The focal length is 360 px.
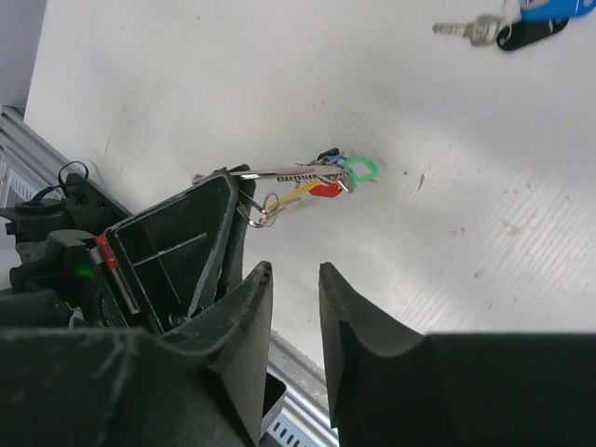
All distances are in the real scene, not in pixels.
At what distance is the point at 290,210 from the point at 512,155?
21.7 cm

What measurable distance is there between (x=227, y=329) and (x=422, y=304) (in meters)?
0.305

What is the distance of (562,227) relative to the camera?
29.1cm

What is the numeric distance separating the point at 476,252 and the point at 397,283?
78 mm

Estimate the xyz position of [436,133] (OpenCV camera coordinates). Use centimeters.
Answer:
(12.3, -8.3, 32.5)

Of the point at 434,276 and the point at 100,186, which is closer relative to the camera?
the point at 434,276

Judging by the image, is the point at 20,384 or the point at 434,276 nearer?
the point at 20,384

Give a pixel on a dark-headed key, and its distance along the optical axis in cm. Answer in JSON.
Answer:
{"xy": [487, 30], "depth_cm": 29.7}

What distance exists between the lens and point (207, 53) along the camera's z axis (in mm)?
425

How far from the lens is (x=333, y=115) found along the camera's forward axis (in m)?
0.365

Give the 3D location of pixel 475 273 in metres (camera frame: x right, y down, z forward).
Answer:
(0.158, 0.043, 0.324)

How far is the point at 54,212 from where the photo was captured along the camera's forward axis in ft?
1.439

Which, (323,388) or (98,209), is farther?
(98,209)

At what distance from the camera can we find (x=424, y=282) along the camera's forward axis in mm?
345

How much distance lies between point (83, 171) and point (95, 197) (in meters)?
0.059

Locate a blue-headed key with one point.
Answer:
[545, 10]

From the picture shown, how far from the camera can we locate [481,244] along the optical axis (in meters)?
0.319

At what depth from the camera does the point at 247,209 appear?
0.185 meters

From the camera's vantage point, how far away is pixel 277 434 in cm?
44.9
